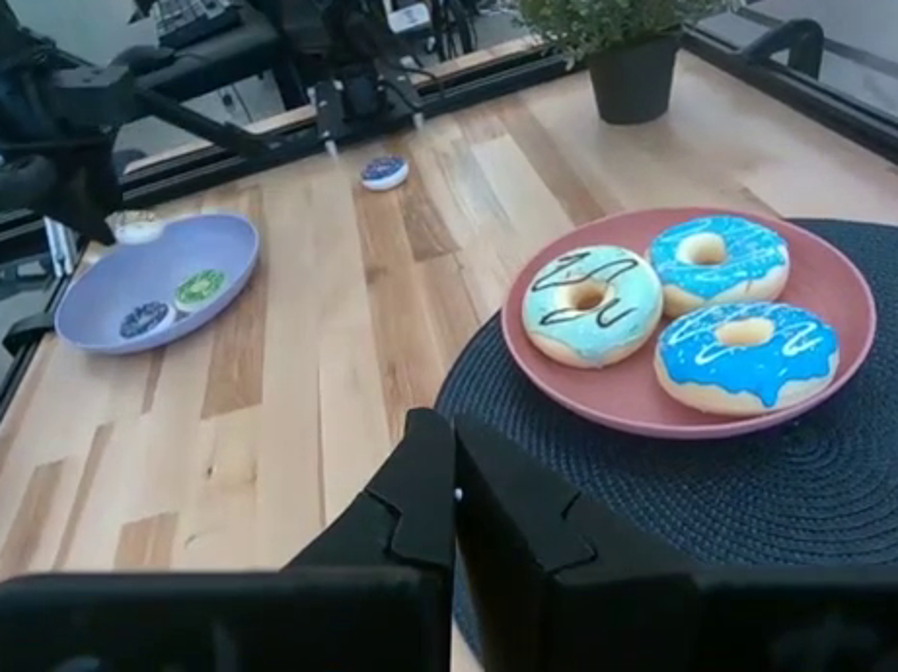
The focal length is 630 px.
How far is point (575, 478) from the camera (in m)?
0.324
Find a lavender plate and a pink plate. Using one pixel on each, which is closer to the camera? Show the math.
Lavender plate: at (207, 242), depth ≈ 62.1 cm
Pink plate: at (614, 394), depth ≈ 34.6 cm
Depths: 34.6 < 62.1
Closer to the camera: pink plate
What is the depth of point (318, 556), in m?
0.061
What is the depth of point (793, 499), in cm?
28.6
